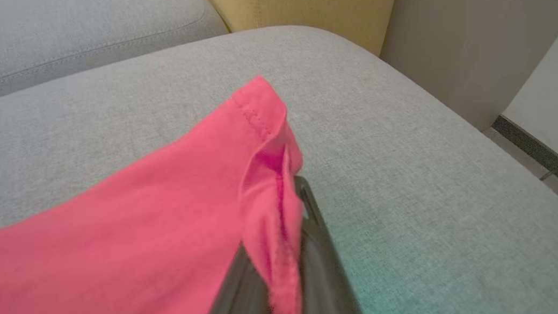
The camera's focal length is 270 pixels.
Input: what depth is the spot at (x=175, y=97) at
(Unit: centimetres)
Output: From the viewpoint of this photo, the spot at (x=175, y=97) is 22.3 centimetres away.
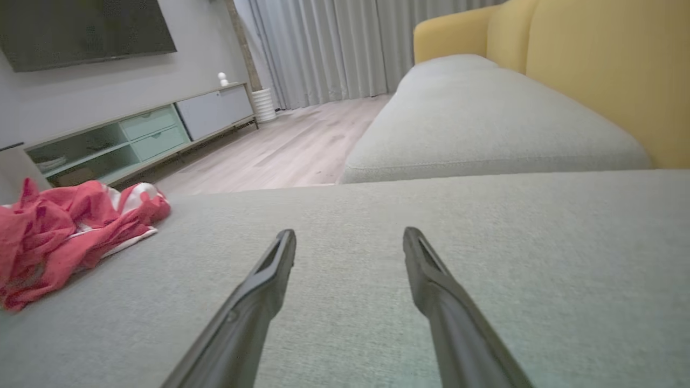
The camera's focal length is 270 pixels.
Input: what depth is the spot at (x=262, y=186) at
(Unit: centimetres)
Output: From the viewpoint of this photo, the spot at (x=262, y=186) is 147.2 centimetres away.
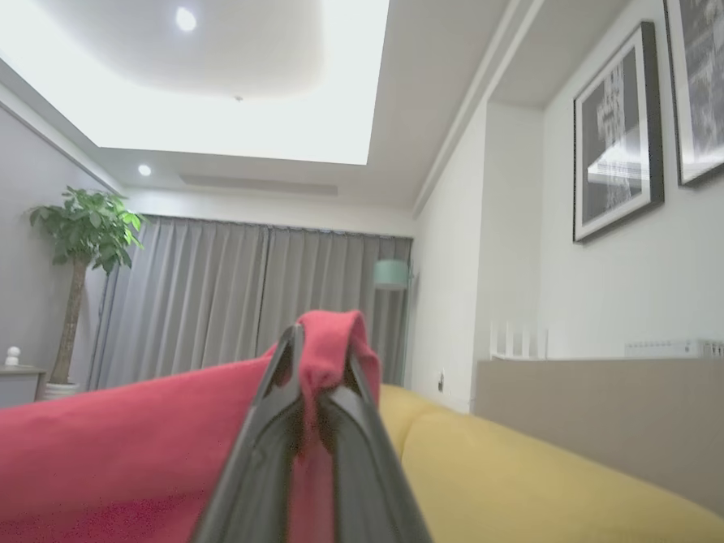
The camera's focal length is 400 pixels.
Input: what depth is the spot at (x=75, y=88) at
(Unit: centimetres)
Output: From the viewpoint of this photo, the spot at (x=75, y=88) is 264.9 centimetres away.
